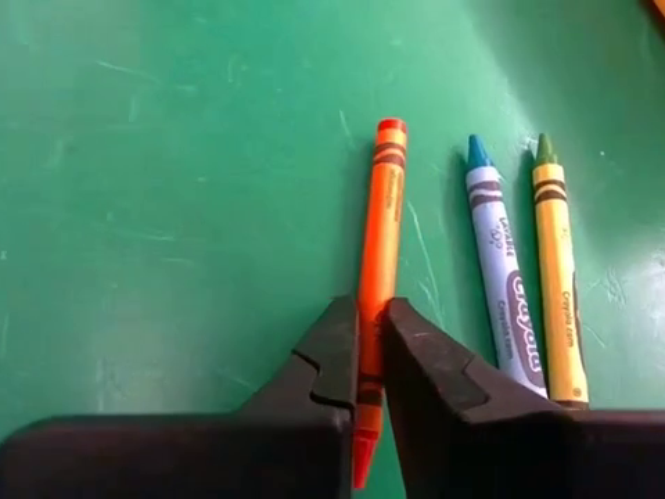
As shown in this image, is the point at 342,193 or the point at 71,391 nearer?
the point at 71,391

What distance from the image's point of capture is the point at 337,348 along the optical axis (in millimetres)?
76

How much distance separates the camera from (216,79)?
10.5 centimetres

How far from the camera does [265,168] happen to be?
0.10 m

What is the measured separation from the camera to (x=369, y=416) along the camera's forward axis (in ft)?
0.28

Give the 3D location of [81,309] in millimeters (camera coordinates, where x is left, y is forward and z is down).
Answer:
(47, 85, 11)

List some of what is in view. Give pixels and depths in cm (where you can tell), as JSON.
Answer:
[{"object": "green counter", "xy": [104, 208], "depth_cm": 9.1}, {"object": "crayons", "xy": [378, 237]}]

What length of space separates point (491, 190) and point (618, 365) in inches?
1.94

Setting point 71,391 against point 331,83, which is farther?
point 331,83

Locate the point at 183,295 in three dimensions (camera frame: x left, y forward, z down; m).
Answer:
(0.029, 0.089, 0.009)

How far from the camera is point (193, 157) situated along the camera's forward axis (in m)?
0.10

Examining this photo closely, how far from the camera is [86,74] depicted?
99 millimetres

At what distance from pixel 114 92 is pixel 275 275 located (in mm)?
54

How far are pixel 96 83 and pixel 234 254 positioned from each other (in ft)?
0.16

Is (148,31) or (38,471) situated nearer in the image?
(38,471)

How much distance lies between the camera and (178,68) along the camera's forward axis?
10.4cm

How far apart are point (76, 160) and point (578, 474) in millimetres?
99

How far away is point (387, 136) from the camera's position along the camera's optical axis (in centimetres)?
10.4
